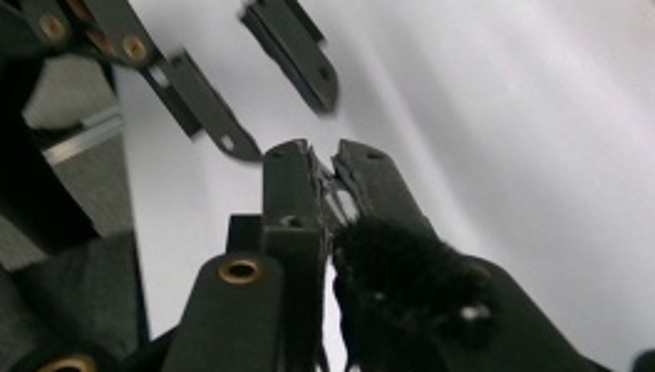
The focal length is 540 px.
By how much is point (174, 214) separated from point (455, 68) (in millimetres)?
164

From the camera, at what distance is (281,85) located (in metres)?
0.304

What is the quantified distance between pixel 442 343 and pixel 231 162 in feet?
0.774

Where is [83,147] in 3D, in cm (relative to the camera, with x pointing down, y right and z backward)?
(-8.4, -54.0, -113.9)

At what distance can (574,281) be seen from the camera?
0.712 ft

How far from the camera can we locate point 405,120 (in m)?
0.271

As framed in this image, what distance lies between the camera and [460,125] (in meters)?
0.261

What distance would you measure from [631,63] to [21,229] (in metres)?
0.511

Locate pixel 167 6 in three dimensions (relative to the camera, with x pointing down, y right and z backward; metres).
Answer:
(-0.129, -0.114, -0.367)

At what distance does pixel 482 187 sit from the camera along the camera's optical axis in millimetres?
244

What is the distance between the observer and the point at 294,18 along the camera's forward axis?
0.155 metres

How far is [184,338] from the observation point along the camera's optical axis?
0.061 m

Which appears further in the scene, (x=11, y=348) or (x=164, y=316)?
(x=11, y=348)

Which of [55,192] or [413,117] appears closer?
[413,117]

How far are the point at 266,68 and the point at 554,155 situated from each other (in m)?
0.161

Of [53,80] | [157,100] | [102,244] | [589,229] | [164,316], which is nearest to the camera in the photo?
[589,229]

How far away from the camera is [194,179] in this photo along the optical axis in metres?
0.290
